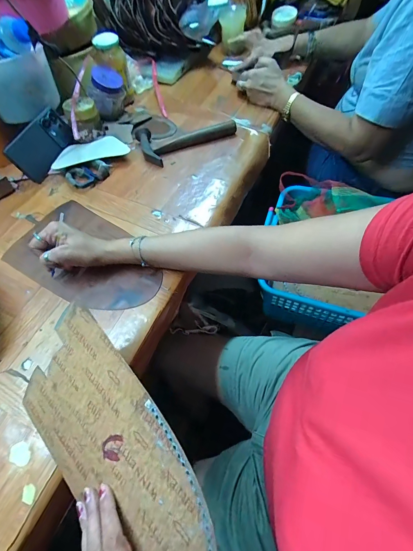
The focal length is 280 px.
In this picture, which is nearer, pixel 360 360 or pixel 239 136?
pixel 360 360

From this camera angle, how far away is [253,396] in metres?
0.51

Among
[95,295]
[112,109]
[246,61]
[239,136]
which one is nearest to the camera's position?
[95,295]

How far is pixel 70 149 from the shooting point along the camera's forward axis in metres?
0.60

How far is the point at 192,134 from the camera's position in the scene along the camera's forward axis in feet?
1.93

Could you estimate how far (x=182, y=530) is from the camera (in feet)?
0.74

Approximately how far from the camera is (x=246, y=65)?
755mm

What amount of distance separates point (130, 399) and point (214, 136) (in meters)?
0.54

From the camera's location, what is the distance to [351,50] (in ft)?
2.61

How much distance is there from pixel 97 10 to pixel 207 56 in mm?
350

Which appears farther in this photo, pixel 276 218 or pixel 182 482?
pixel 276 218

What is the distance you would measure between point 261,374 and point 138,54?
957 millimetres

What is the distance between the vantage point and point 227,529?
0.42 meters

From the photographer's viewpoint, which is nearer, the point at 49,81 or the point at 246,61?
the point at 49,81

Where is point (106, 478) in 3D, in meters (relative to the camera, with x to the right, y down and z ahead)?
(-0.098, 0.197, 0.269)

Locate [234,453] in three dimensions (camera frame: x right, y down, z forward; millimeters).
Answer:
(47, 311, 494)

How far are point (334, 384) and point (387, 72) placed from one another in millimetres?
539

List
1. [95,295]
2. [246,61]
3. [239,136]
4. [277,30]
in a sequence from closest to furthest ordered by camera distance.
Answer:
[95,295]
[239,136]
[246,61]
[277,30]

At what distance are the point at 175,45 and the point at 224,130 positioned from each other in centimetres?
37.4

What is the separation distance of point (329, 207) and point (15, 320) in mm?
650

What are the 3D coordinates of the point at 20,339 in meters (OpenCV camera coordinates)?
(-0.272, 0.093, 0.399)

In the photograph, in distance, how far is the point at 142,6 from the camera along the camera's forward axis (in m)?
0.77

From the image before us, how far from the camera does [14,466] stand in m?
0.32
